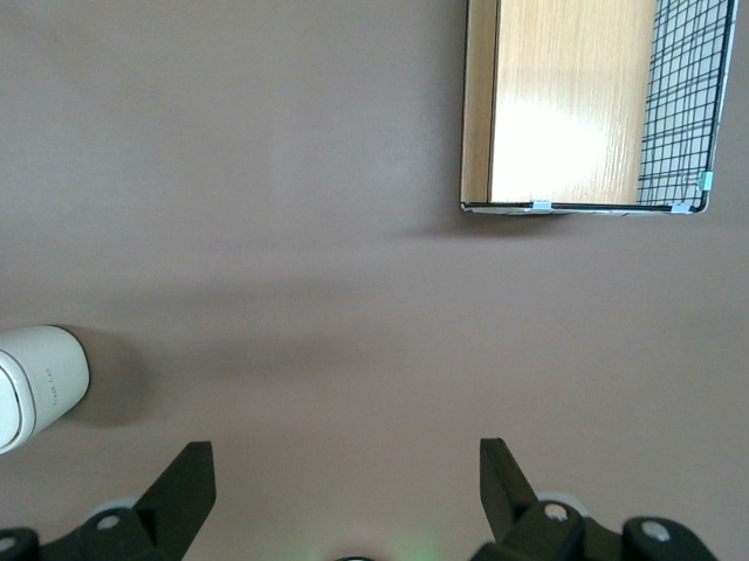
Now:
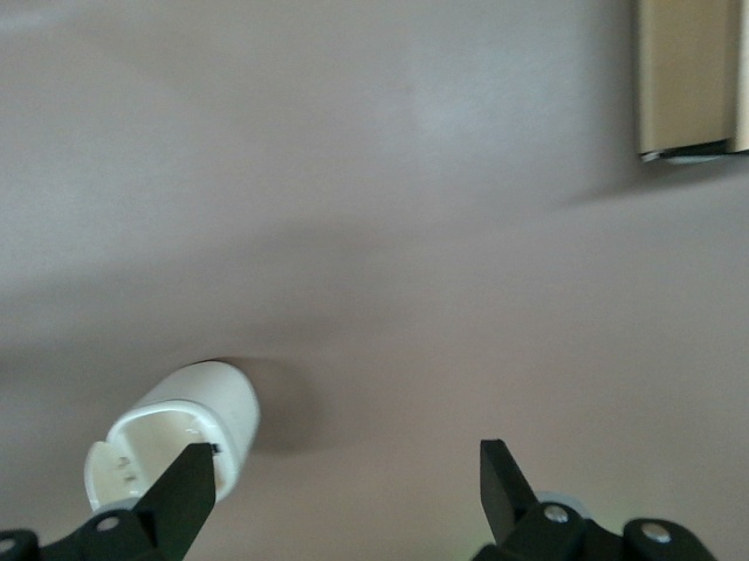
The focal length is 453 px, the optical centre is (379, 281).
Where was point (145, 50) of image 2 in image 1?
[40, 35]
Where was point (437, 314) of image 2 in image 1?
[269, 316]
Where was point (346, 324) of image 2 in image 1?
[186, 311]
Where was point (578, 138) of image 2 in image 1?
[410, 181]
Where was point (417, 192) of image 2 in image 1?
[265, 202]
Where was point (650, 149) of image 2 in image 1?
[464, 199]
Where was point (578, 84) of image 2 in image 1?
[413, 136]
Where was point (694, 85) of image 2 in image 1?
[481, 149]
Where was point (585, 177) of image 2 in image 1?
[413, 215]
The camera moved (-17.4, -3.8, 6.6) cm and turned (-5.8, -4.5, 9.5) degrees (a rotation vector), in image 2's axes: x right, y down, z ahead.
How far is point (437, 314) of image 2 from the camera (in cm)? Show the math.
Match in image 1: (269, 316)
Lens distortion: small
Without the rotation = (269, 316) rotated by (5.8, 4.5, -9.5) degrees = (310, 284)
Parallax in x = 310 − 437 = -127 px
Pixels from centre = 310 − 379 = -69 px
Depth = (focal length × move right − pixels from centre × move ahead) ÷ parallax = (453 × (-17.4) − (-69) × 6.6) ÷ (-127) = (-7882.2 − (-455.4)) ÷ (-127) = -7426.8 ÷ (-127) = 58.5 cm
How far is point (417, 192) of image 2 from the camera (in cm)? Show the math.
Match in image 1: (265, 202)
Lens distortion: small
Without the rotation = (265, 202) rotated by (5.8, 4.5, -9.5) degrees = (285, 173)
Parallax in x = 285 − 417 = -132 px
Pixels from centre = 285 − 379 = -94 px
Depth = (focal length × move right − pixels from centre × move ahead) ÷ parallax = (453 × (-17.4) − (-94) × 6.6) ÷ (-132) = (-7882.2 − (-620.4)) ÷ (-132) = -7261.8 ÷ (-132) = 55.0 cm
